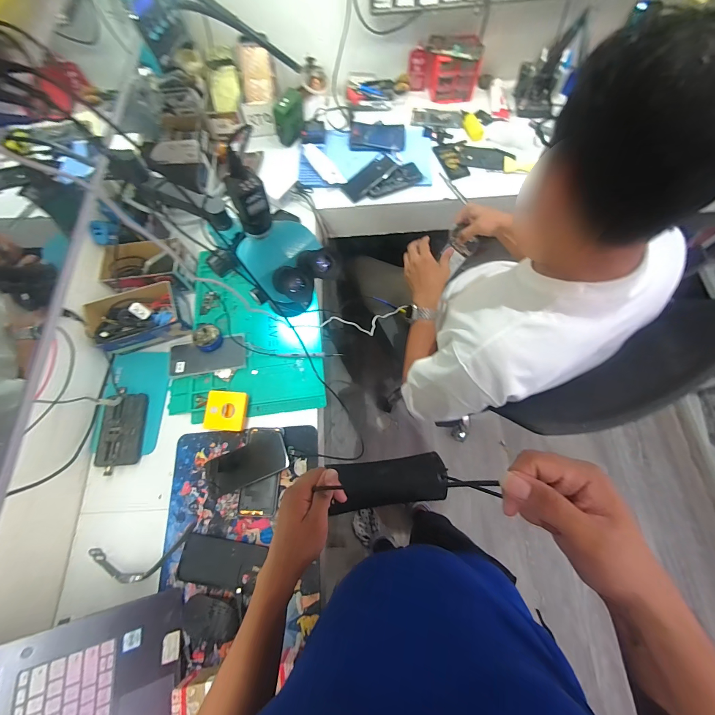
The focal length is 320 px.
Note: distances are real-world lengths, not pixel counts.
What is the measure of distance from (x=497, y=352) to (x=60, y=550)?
0.870 meters

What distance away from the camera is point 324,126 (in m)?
0.948

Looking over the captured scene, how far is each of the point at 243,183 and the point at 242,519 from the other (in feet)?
1.926

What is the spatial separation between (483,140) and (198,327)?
3.120 ft

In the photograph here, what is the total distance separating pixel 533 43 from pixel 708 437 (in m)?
1.583

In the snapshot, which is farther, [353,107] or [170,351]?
[353,107]

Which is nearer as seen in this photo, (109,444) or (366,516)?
(109,444)

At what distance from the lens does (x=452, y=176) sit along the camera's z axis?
89.1 cm

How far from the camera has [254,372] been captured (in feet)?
2.355

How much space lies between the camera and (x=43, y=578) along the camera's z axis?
1.917 feet

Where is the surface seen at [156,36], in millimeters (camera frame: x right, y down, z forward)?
(-386, -619, 614)

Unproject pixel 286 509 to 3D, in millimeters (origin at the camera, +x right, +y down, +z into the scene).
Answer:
(-89, 191, 401)

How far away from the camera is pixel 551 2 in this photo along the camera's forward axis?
81.5 centimetres

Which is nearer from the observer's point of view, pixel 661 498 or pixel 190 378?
pixel 190 378

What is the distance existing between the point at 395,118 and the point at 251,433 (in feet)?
3.237

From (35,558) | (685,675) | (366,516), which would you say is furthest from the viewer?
(366,516)

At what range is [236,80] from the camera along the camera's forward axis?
90.4 cm

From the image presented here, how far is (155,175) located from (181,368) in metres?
0.382

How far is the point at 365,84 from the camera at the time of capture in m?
0.987

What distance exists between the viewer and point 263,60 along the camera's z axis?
86.0 cm

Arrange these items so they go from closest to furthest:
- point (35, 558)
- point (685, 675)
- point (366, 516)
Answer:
point (685, 675)
point (35, 558)
point (366, 516)

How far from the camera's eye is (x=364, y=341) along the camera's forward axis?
141.0cm

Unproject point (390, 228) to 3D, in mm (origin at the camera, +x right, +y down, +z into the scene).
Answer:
(99, -383, 949)
